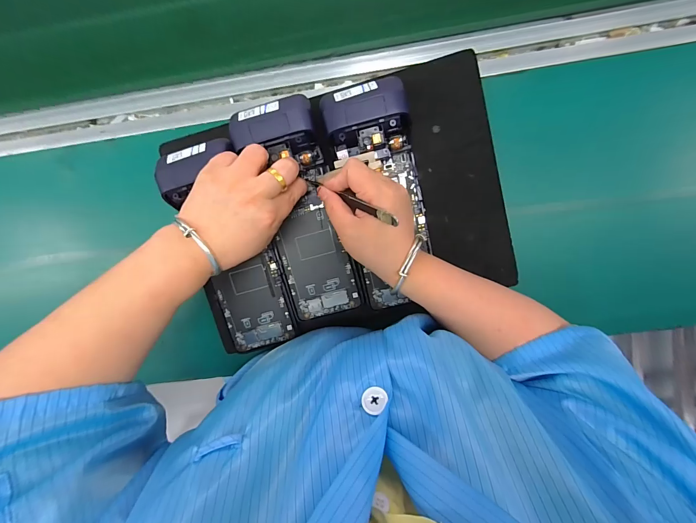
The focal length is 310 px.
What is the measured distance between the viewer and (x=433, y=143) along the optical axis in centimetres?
33.0

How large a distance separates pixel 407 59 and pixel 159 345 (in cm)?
43.3

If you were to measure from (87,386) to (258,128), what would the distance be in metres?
0.247

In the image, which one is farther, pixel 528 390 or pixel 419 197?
pixel 419 197

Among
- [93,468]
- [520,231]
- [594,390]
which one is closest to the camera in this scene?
[93,468]

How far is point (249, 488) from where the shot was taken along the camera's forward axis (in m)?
0.195

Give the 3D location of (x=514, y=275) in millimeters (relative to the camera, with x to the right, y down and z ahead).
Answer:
(185, 15, 345)

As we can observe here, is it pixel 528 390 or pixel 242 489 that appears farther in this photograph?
pixel 528 390

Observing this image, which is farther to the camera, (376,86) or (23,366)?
(376,86)

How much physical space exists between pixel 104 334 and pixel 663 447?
384 millimetres

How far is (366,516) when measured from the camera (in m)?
0.171

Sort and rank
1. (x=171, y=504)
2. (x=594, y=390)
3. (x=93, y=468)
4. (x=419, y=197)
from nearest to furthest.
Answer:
(x=171, y=504) < (x=93, y=468) < (x=594, y=390) < (x=419, y=197)

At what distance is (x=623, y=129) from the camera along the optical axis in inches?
12.10

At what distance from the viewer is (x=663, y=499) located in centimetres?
17.4

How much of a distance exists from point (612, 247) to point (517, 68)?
0.207 meters

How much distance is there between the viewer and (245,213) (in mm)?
260

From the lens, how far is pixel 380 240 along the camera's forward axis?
0.883ft

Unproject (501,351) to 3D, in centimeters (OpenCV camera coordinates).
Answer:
(13.8, 8.0, 27.9)

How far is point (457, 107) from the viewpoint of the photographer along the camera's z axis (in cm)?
32.4

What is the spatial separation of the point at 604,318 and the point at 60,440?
487 millimetres

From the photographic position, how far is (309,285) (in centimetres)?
35.1

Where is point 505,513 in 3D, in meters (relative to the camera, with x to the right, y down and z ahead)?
(0.084, 0.134, 0.166)

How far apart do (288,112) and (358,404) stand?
0.846ft
